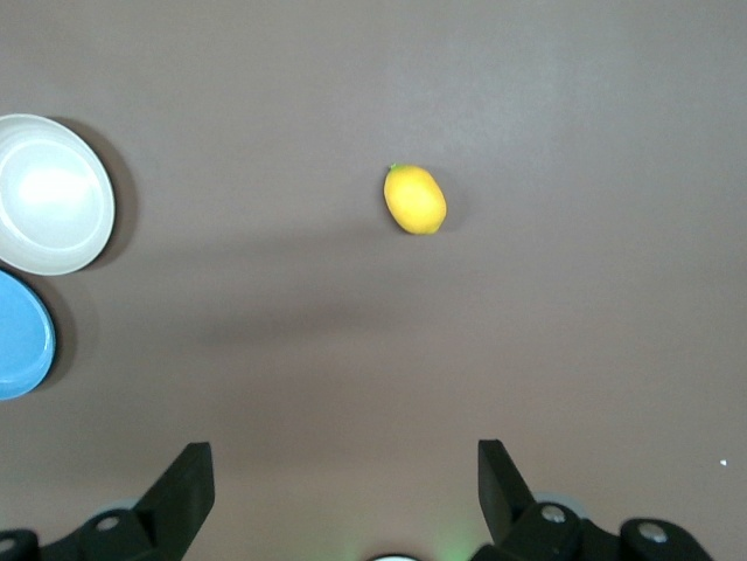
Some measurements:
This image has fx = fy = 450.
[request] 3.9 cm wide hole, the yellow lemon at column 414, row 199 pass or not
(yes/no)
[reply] No.
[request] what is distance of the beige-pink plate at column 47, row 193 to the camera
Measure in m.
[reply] 0.573 m.
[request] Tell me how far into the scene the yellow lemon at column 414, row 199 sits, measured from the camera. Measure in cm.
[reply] 51.6 cm.
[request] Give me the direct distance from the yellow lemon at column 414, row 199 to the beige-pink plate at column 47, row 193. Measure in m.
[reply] 0.469 m.
